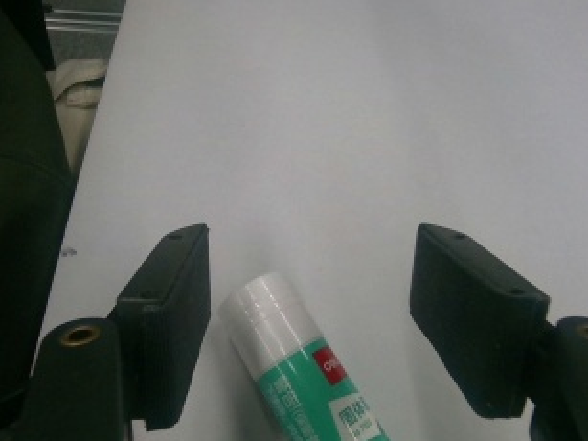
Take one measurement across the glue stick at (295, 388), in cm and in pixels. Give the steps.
Physical span ≈ 2.5 cm
Opposite edges: (268, 406), (337, 361)
Apparent span = √((337 − 268)² + (406 − 361)²) = 82 px
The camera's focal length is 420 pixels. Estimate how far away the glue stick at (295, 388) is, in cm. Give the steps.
Depth = focal length × physical span ÷ apparent span = 420 × 2.5 ÷ 82 = 12.8 cm
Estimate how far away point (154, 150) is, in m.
0.181
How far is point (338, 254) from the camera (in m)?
0.167
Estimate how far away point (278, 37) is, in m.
0.224
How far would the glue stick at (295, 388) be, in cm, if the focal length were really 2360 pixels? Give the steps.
Depth = focal length × physical span ÷ apparent span = 2360 × 2.5 ÷ 82 = 72.0 cm
